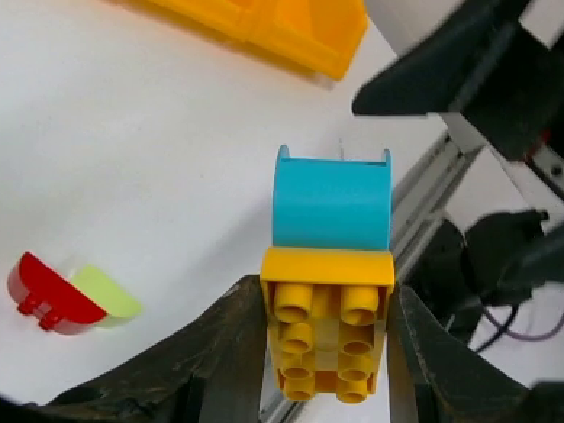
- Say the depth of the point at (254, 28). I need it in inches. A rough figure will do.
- I'd say 22in.
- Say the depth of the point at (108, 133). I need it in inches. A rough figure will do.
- I'd say 19in.
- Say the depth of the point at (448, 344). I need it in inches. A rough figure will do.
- I'd say 4in.
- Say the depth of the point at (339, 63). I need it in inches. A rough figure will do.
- I'd say 24in.
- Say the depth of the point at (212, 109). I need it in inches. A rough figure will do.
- I'd say 22in.
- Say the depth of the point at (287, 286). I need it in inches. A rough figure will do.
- I'd say 5in.
